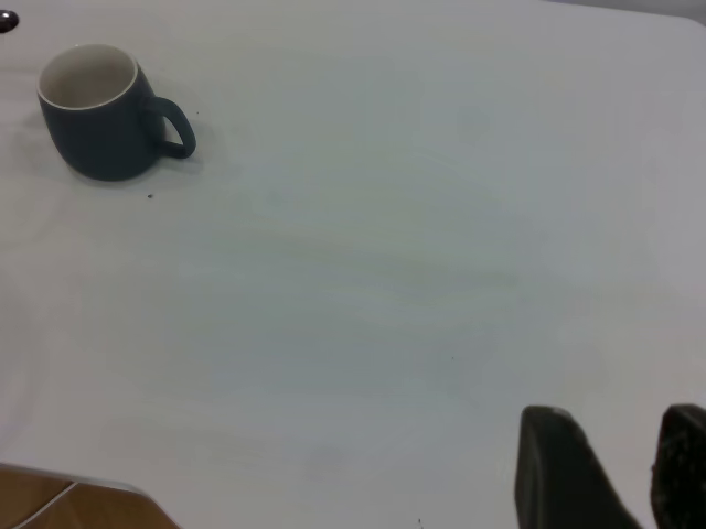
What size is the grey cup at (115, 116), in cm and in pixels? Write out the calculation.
Physical size ≈ 10.8 cm
Edge pixels: (88, 45), (137, 175)
Size in the image = √((137 − 88)² + (175 − 45)²) = 139 px
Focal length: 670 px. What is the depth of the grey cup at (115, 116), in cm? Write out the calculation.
Depth = focal length × physical size ÷ size in the image = 670 × 10.8 ÷ 139 = 52.1 cm
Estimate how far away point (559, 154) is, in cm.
59.6
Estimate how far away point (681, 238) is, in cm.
54.9
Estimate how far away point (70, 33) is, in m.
0.68
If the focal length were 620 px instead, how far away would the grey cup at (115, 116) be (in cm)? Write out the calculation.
Depth = focal length × physical size ÷ size in the image = 620 × 10.8 ÷ 139 = 48.2 cm
